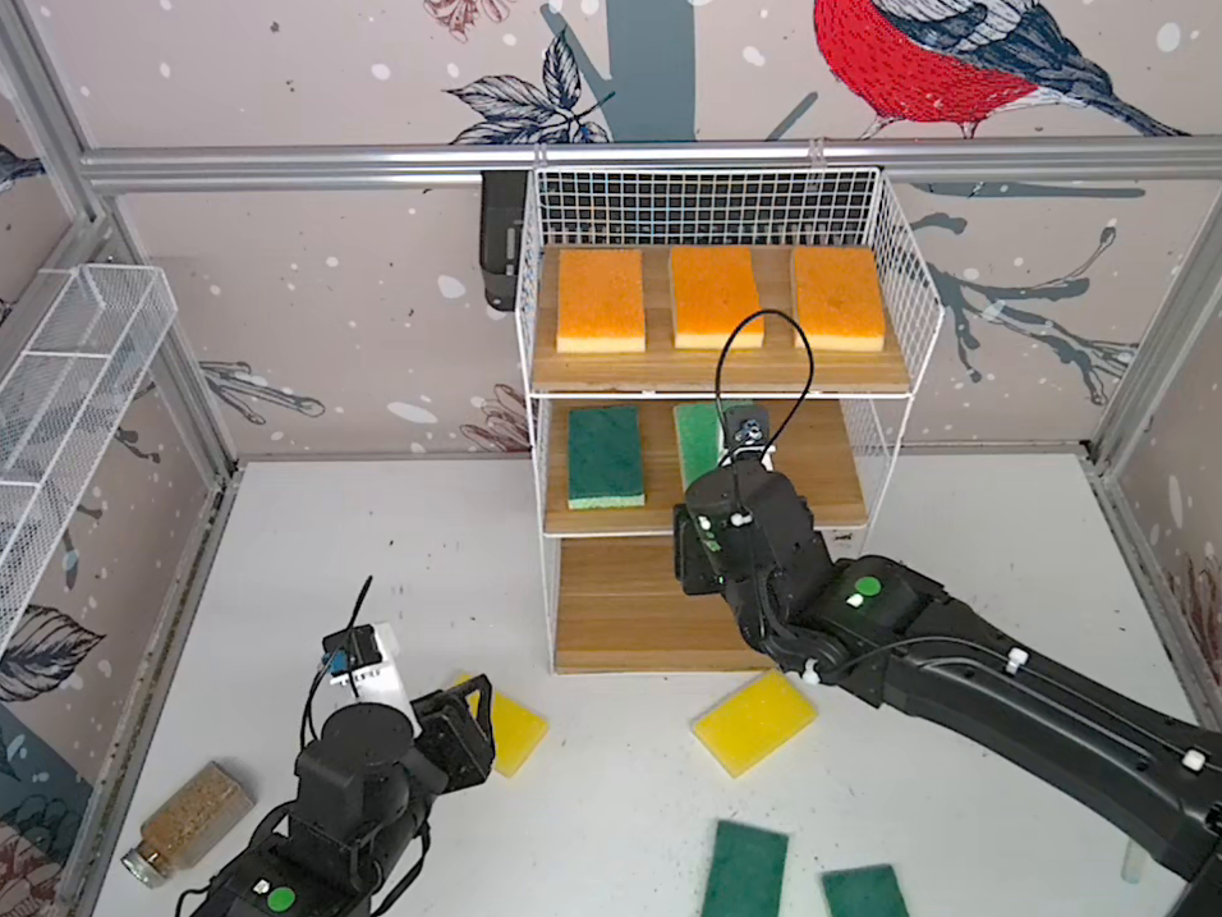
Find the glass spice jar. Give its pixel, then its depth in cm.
(205, 810), 87.8 cm
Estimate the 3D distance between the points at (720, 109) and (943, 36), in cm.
21.9
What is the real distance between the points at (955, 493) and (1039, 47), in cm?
51.7
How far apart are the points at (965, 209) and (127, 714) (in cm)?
109.0
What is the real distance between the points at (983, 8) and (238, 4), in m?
0.69
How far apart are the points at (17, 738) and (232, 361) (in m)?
0.51
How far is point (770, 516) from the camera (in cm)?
57.1
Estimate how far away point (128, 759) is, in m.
1.01
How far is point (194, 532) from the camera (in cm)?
122.4
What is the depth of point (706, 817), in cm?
91.1
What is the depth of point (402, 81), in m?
0.91
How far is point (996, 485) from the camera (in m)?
1.20
